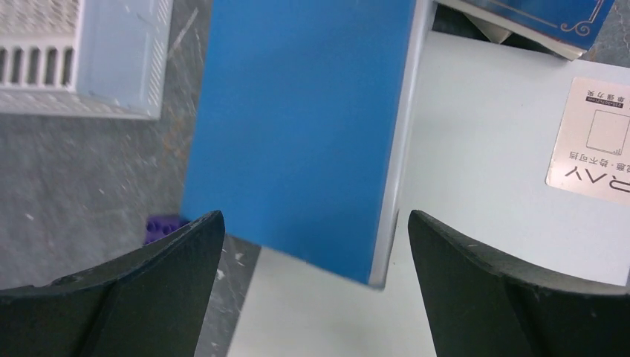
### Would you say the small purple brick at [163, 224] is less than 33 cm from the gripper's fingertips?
Yes.

